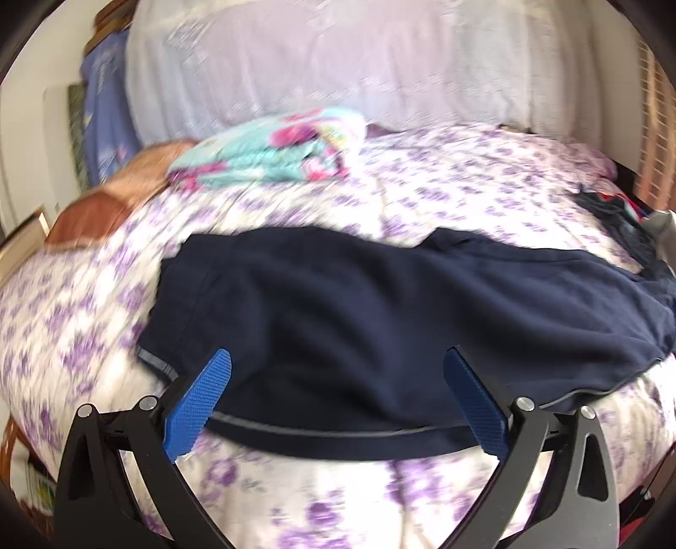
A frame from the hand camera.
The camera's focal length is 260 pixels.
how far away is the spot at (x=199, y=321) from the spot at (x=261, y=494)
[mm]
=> 124 mm
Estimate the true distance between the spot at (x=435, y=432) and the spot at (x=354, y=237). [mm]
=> 166 mm
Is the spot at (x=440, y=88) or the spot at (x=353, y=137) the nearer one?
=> the spot at (x=353, y=137)
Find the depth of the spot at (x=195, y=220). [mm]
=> 371 mm
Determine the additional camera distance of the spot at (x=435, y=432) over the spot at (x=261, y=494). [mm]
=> 23 mm
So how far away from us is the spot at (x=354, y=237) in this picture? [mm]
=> 224 mm
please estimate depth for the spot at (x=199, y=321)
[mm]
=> 167 mm
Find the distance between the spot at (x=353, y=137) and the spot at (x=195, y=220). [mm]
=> 376 mm
